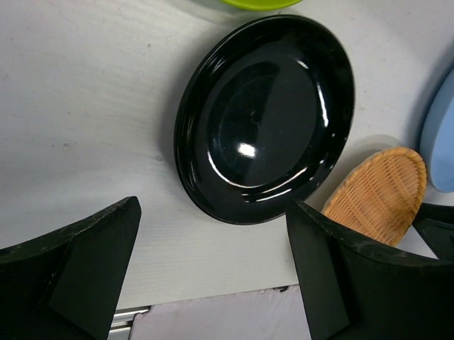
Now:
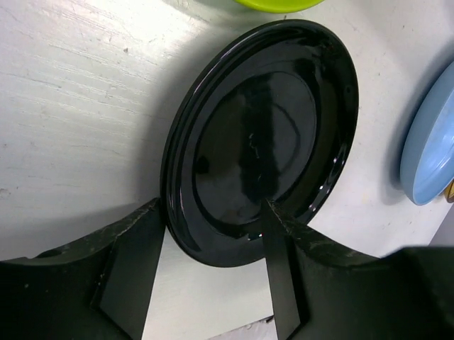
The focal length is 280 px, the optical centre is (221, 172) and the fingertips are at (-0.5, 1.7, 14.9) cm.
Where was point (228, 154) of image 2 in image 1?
[232, 128]
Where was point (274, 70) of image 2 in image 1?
[271, 58]
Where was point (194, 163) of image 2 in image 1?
[206, 134]
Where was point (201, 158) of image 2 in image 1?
[210, 131]
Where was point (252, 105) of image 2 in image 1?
[252, 88]
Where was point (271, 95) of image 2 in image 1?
[269, 78]
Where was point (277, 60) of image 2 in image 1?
[274, 49]
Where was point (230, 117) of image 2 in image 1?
[232, 96]
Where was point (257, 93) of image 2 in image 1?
[257, 77]
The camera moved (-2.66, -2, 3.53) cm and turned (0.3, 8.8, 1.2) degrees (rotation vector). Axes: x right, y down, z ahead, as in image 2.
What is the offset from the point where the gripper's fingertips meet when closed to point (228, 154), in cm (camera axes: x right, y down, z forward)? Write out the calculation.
Same point in image 1: (232, 128)
Lens distortion: small
With the camera's turn undone = (232, 128) rotated by (-0.3, -8.8, -1.2) degrees = (188, 129)
Shift in x = 188 − 228 = -40 px
Pixels from centre = 188 − 221 = -33 px
Depth = (focal length × move right − pixels from centre × move ahead) / shift = (280 × (-2.66) − (-33) × 3.53) / (-40) = (-744.8 − (-116.49)) / (-40) = -628.31 / (-40) = 15.7 cm
Right of the camera = (x − centre x) × depth / focal length = (228 − 221) × 15.7 / 280 = 0.4 cm
Down from the camera = (y − centre y) × depth / focal length = (154 − 172) × 15.7 / 280 = -1.0 cm
From the fingertips = (right, down, depth) − fingertips = (0.4, -1.0, 15.7) − (-0.5, 1.7, 14.9) = (0.9, -2.7, 0.8) cm
Between the fingers? no
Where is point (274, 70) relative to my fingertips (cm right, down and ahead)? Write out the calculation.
Same point in image 1: (271, 58)
Lens distortion: small
With the camera's turn undone = (271, 58) rotated by (-0.3, -8.8, -1.2) degrees = (225, 61)
Shift in x = 225 − 274 = -49 px
Pixels from centre = 225 − 221 = 4 px
Depth = (focal length × move right − pixels from centre × move ahead) / shift = (280 × (-2.66) − 4 × 3.53) / (-49) = (-744.8 − 14.12) / (-49) = -758.92 / (-49) = 15.5 cm
Right of the camera = (x − centre x) × depth / focal length = (274 − 221) × 15.5 / 280 = 2.9 cm
Down from the camera = (y − centre y) × depth / focal length = (70 − 172) × 15.5 / 280 = -5.6 cm
From the fingertips = (right, down, depth) − fingertips = (2.9, -5.6, 15.5) − (-0.5, 1.7, 14.9) = (3.4, -7.3, 0.6) cm
Between the fingers? no
